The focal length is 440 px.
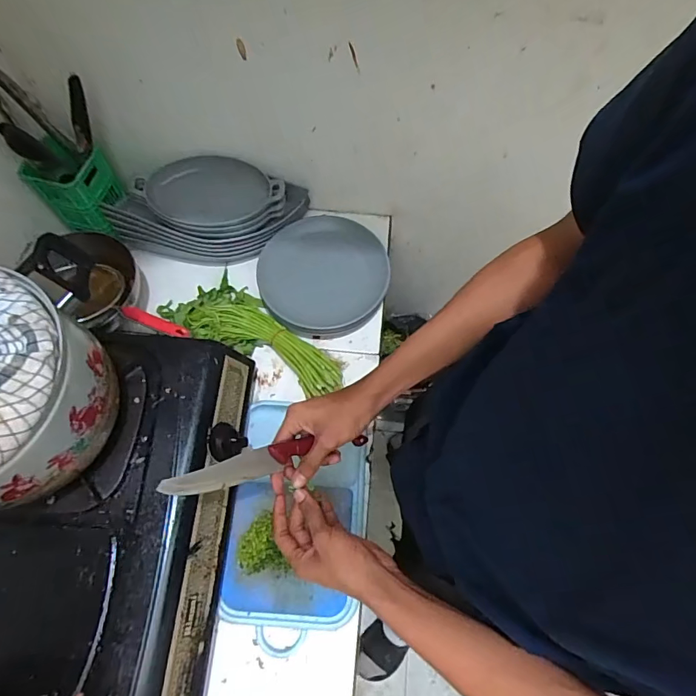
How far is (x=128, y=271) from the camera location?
767 mm

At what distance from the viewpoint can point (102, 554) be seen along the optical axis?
0.52 metres

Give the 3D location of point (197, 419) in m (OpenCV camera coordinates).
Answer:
(-0.203, 0.096, 0.595)

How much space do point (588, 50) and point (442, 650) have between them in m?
0.70

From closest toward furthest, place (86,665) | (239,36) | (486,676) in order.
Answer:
(486,676) < (86,665) < (239,36)

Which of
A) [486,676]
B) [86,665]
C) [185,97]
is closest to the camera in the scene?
[486,676]

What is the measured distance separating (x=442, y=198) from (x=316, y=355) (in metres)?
0.39

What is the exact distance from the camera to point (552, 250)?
0.41m

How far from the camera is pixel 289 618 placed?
0.59 metres

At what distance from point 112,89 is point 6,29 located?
137 mm

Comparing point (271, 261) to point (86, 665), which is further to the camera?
point (271, 261)

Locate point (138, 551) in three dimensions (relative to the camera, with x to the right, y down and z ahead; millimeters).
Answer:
(-249, 241, 523)

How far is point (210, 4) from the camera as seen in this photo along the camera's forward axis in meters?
0.52

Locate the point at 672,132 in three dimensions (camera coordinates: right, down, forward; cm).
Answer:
(17.2, -11.4, 23.4)

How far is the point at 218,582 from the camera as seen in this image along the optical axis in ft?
1.95

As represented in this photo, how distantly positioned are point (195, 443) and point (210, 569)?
162 mm

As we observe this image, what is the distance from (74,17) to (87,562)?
67.4cm

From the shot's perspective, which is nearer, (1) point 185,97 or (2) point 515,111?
(2) point 515,111

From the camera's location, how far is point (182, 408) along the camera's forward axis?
59.6cm

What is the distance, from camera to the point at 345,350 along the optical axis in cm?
75.9

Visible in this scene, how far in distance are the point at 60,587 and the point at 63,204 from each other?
0.57m

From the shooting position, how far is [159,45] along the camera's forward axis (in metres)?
0.60
